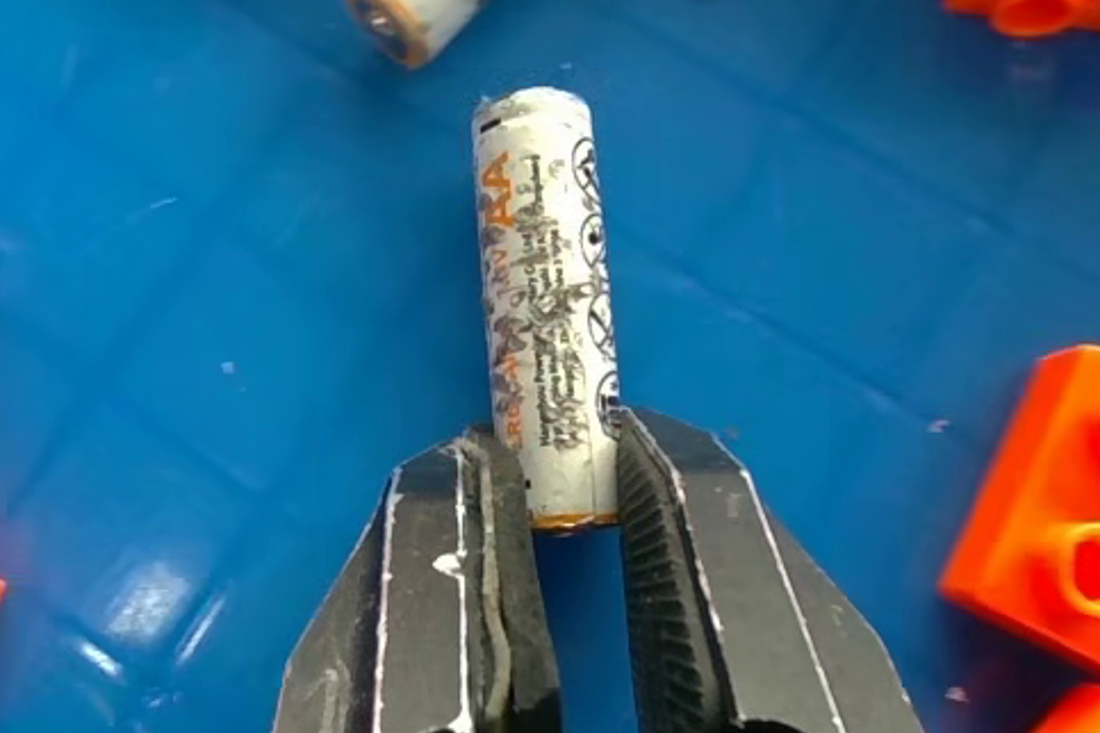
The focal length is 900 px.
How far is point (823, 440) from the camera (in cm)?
11.0
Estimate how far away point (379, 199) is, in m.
0.117
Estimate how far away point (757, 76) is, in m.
0.121
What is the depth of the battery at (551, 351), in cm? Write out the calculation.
Actual size ≈ 4.8 cm
Endpoints: (527, 90), (568, 528)
Size in the image = sqrt((568 - 527)^2 + (528 - 90)^2) = 440 px
Distance from the camera = focal length * actual size / size in the image = 900 * 4.8 / 440 = 9.8 cm
